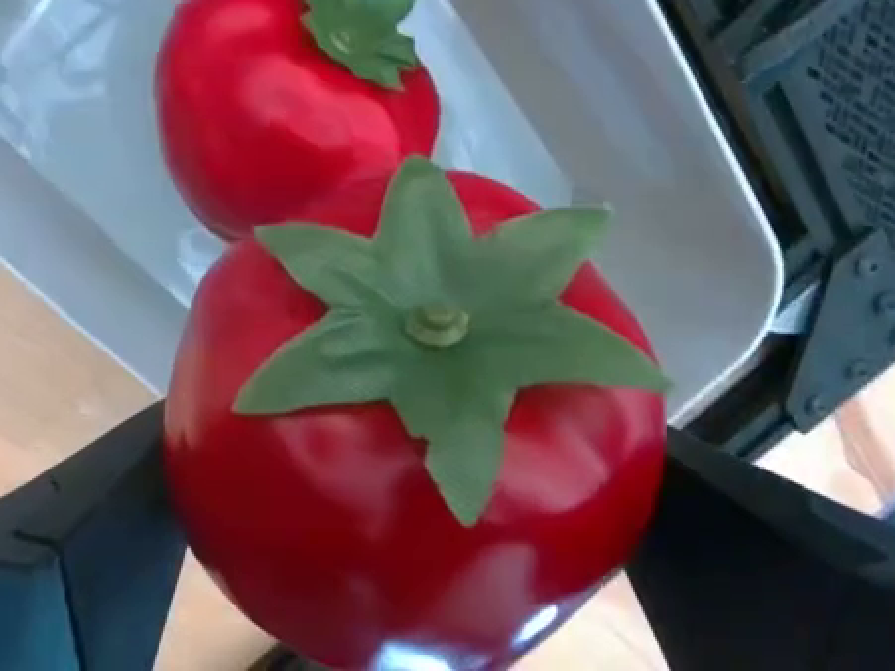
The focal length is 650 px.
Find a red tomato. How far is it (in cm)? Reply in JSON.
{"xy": [334, 544], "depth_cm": 6.6}
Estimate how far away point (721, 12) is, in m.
0.197
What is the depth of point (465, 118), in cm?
20.5
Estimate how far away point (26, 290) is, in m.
0.197
